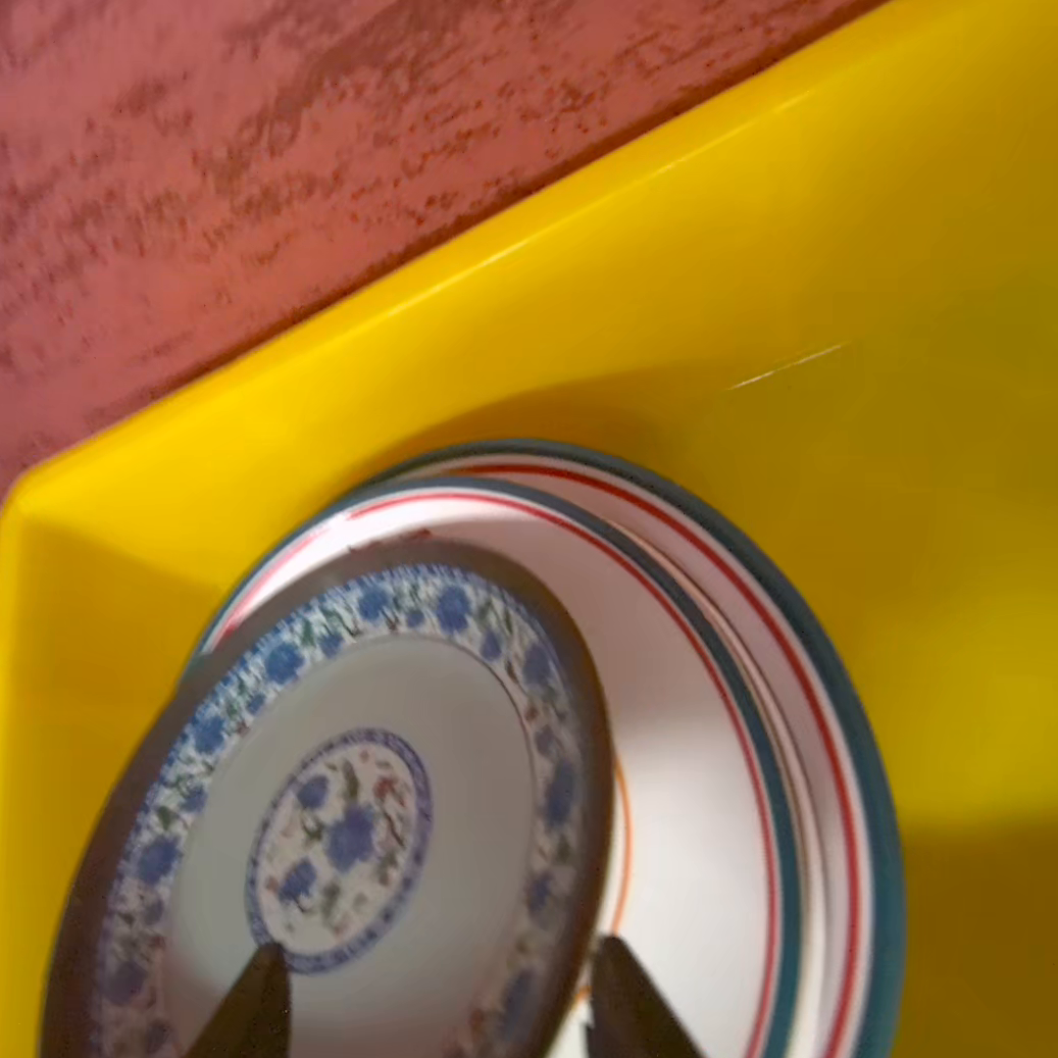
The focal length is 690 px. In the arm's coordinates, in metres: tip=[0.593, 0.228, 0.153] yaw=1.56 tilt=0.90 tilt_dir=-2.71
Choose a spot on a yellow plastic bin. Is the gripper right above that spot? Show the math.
Yellow plastic bin: at (988, 297)
Going straight down, the gripper lands at: (532, 953)
Error right in the image ≈ 0.113 m
Error up in the image ≈ 0.158 m
Image right, in the arm's axes = (cos(yaw), sin(yaw)) = (cos(1.56), sin(1.56)) = (0.011, 1.000)
Image up, in the arm's axes = (-sin(yaw), cos(yaw)) = (-1.000, 0.011)
Move = error right × image right + error up × image up = 0.113 × (0.011, 1.000) + 0.158 × (-1.000, 0.011) = (-0.157, 0.115) m
New position = tip + move = (0.593, 0.228) + (-0.157, 0.115) = (0.436, 0.343) m
Distance to move = √((-0.157)² + 0.115²) = 0.195 m
Lined up (within 0.02 m)? 0.195 ≥ 0.02, so no
